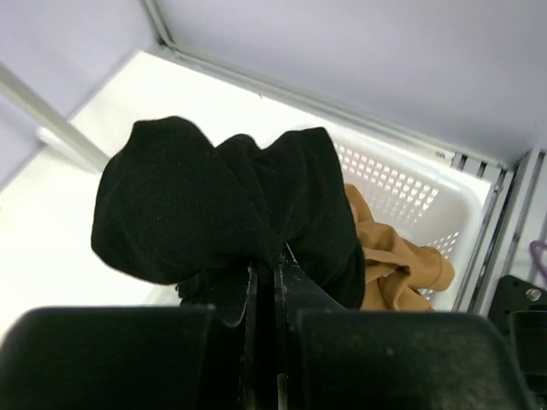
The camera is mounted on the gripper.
### i need the depth for the spot at [225, 210]
Report lengths in centimeters. Round it.
It's 12 cm away.

### So how far away from us is the spot at [123, 53] in this picture? Report lengths in centimeters. Round it.
66 cm.

### depth from camera for the spot at [431, 154]
Report lengths in centimeters. Round it.
Roughly 55 cm from the viewpoint.

### Give the depth of the spot at [479, 248] relative to the camera. Report lengths in centimeters. Round it.
That's 46 cm.

### Using depth, how far is the spot at [428, 153] from the spot at [225, 210]? Report lengths in centimeters. Round it.
Roughly 52 cm in a straight line.

